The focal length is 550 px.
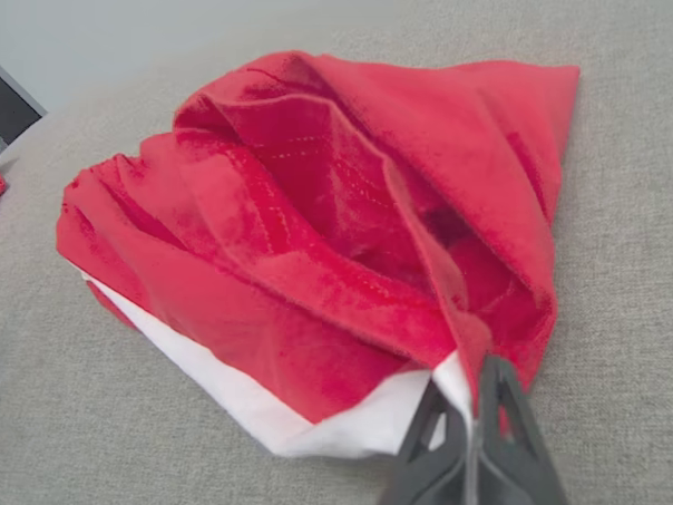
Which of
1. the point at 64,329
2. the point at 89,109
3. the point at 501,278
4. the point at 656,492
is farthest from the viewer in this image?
the point at 89,109

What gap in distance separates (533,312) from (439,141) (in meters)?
0.058

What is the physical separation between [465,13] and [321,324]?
256 millimetres

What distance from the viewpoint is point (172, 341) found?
0.214 metres

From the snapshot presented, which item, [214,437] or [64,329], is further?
[64,329]

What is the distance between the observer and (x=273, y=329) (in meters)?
0.174

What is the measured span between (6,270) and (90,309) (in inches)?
4.69

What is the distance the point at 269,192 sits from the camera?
0.187 meters

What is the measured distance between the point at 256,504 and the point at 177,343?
6.4 centimetres

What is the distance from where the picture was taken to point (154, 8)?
0.909 meters

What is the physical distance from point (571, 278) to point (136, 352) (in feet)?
0.654

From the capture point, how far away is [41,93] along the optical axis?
1.122 meters

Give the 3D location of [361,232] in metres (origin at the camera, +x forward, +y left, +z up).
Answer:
(0.175, -0.008, 0.006)

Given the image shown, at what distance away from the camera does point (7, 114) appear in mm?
1666

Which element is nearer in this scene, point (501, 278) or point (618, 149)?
point (501, 278)

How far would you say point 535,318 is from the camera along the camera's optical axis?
149 millimetres

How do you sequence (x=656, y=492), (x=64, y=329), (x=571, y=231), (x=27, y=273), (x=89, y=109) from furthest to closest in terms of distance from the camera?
(x=89, y=109), (x=27, y=273), (x=64, y=329), (x=571, y=231), (x=656, y=492)

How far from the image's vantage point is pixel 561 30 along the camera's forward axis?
27.6cm

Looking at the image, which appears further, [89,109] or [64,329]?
[89,109]

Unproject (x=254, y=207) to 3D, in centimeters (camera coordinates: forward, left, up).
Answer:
(18.2, 2.4, 1.3)

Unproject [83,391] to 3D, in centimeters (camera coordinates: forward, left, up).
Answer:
(27.9, 11.6, -6.6)

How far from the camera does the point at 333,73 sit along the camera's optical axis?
0.580 ft

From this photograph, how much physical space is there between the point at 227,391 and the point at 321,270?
5.5 centimetres
